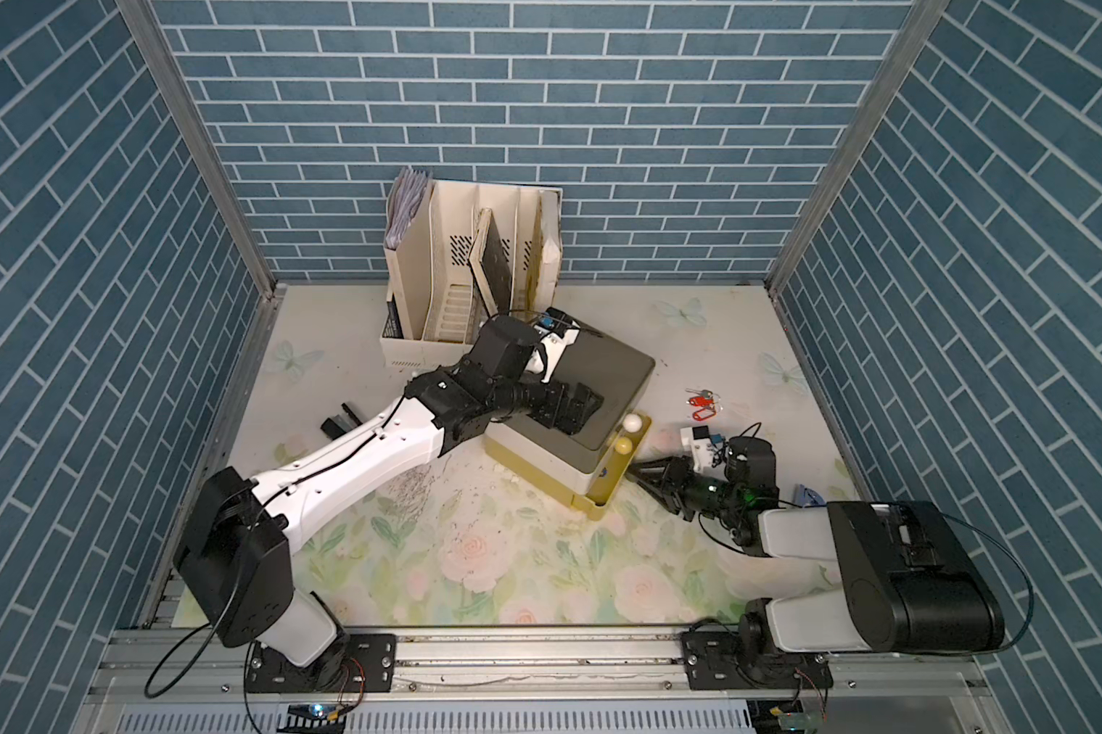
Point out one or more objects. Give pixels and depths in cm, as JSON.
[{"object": "red key ring keys", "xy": [704, 399], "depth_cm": 104.9}, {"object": "white file organizer rack", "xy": [470, 254], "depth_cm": 99.3}, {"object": "purple paper folder", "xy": [408, 190], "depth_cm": 96.5}]
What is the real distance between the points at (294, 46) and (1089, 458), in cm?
119.9
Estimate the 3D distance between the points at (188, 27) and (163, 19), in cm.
3.8
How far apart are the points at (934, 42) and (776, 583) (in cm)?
87.4
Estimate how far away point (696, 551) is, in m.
0.859
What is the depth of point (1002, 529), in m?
0.709
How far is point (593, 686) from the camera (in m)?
0.745
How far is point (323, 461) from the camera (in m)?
0.480
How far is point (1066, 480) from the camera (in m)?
0.630
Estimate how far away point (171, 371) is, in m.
0.914
